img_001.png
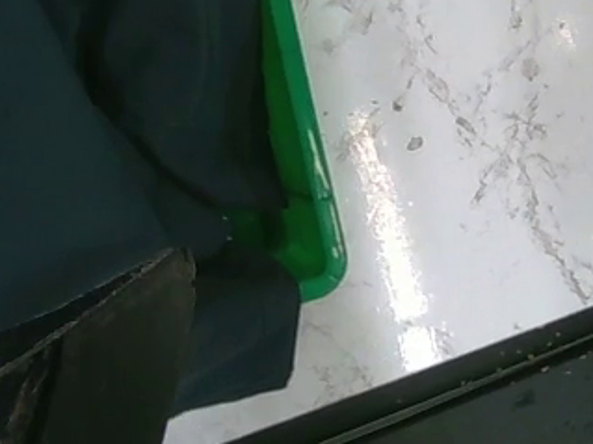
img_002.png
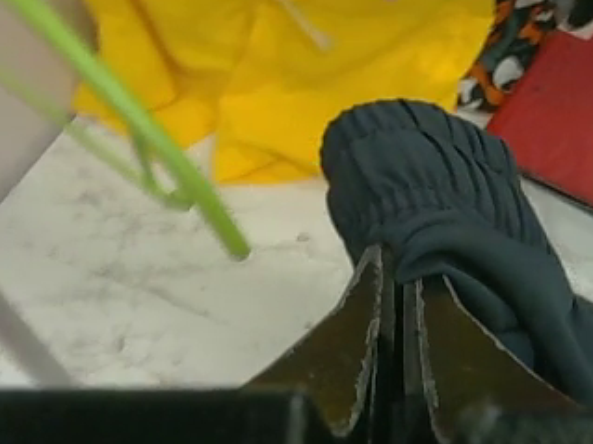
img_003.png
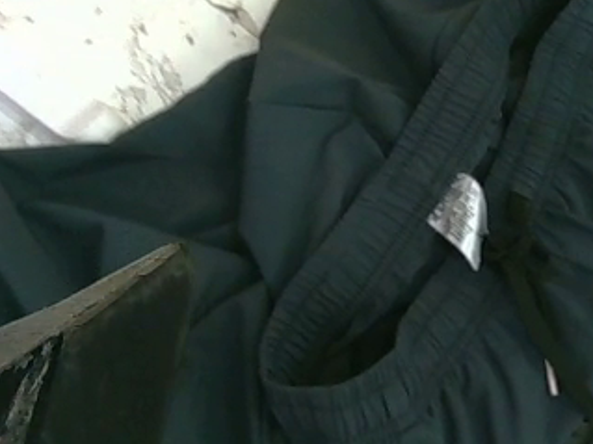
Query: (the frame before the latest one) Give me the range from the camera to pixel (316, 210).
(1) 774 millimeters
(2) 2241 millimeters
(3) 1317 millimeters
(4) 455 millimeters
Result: 1
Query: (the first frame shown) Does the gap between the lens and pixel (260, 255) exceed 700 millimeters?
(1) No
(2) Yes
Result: 1
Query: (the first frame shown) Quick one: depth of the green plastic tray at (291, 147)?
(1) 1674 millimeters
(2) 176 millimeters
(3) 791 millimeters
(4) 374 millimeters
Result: 4
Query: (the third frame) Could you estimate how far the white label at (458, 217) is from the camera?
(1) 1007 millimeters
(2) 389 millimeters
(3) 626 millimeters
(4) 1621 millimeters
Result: 2
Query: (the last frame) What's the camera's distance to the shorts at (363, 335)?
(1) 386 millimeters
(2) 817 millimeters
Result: 1
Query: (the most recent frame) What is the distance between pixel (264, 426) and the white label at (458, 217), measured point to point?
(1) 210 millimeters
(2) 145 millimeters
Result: 2
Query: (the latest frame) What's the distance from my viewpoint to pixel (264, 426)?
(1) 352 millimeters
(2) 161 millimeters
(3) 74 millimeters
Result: 1
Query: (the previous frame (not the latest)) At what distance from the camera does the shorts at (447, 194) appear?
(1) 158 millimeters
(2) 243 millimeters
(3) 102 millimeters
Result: 1
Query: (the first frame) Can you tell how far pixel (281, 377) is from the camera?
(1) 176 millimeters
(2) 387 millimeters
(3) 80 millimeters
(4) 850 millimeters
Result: 2
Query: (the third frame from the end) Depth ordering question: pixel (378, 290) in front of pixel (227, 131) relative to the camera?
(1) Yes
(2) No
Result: 2
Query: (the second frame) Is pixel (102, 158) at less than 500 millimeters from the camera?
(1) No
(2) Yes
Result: 1
